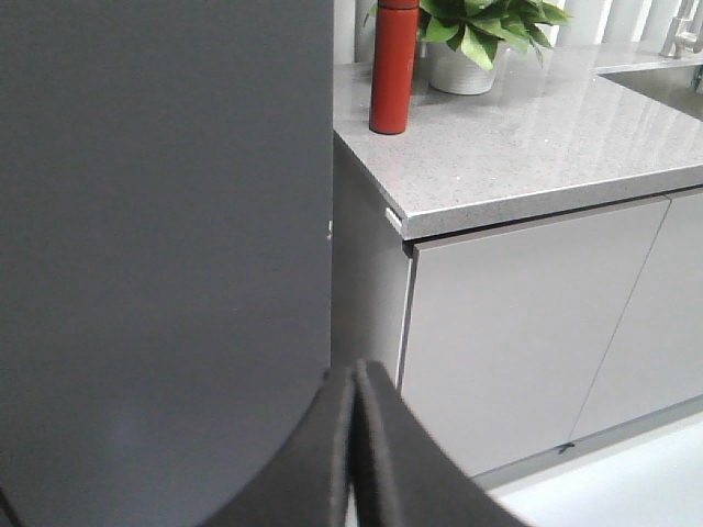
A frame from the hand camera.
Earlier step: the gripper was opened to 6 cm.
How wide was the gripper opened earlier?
6 cm.
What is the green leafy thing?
It is a plant in a white pot.
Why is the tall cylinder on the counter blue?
It isn't blue; it's red.
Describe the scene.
A speckled grey countertop sits on pale cabinets, with a red cylinder and a leafy potted plant on top and a sink area toward the back. A large dark grey panel fills the left side. A dark, pointed shape, probably part of the gripper, rises from the bottom edge.
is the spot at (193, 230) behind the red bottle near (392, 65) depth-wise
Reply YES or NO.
NO.
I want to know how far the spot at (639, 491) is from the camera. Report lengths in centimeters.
130.4 centimeters.
